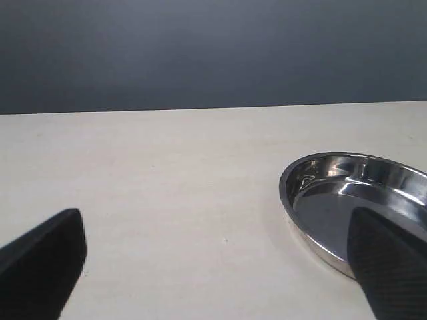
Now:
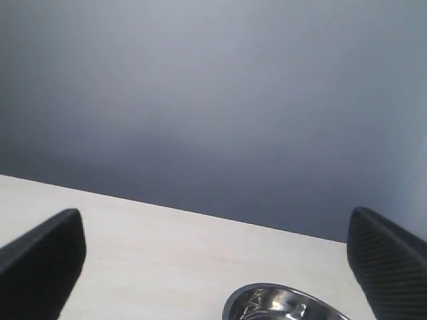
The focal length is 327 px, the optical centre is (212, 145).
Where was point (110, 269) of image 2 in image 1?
[162, 173]
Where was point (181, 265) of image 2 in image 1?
[229, 156]
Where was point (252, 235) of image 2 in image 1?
[296, 114]
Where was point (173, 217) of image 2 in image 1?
[211, 115]
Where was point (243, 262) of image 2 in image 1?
[292, 141]
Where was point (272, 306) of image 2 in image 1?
[329, 173]
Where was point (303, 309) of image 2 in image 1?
[362, 169]
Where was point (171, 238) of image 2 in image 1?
[214, 135]
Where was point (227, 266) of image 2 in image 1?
[275, 148]
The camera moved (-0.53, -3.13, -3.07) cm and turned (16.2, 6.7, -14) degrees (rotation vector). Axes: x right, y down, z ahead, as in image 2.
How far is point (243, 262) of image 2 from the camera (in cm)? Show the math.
In image 1: (292, 141)
Lens distortion: small
Corrected for the turn = (292, 141) rotated by (-16.2, -6.7, 14) degrees = (242, 250)
Parallax in y = 250 − 262 = -12 px
Pixels from centre = 250 − 145 = 105 px
Depth = (focal length × move down − pixels from centre × move ahead) ÷ parallax = (327 × (-3.13) − 105 × (-3.07)) ÷ (-12) = (-1023.51 − (-322.35)) ÷ (-12) = -701.16 ÷ (-12) = 58.4 cm
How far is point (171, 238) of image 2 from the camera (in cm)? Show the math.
In image 1: (214, 135)
Lens distortion: small
Corrected for the turn = (214, 135) rotated by (-16.2, -6.7, 14) degrees = (166, 225)
Parallax in y = 225 − 238 = -13 px
Pixels from centre = 225 − 145 = 80 px
Depth = (focal length × move down − pixels from centre × move ahead) ÷ parallax = (327 × (-3.13) − 80 × (-3.07)) ÷ (-13) = (-1023.51 − (-245.6)) ÷ (-13) = -777.91 ÷ (-13) = 59.8 cm
